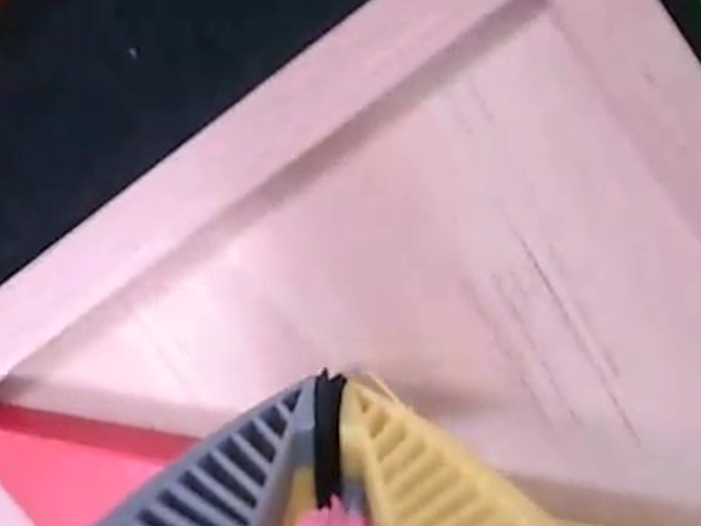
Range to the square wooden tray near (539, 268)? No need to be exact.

Approximately 12 cm.

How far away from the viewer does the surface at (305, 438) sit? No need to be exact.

Approximately 11 cm.

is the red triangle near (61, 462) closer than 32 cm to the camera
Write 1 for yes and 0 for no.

1

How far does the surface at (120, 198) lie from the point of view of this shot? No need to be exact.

Approximately 12 cm.

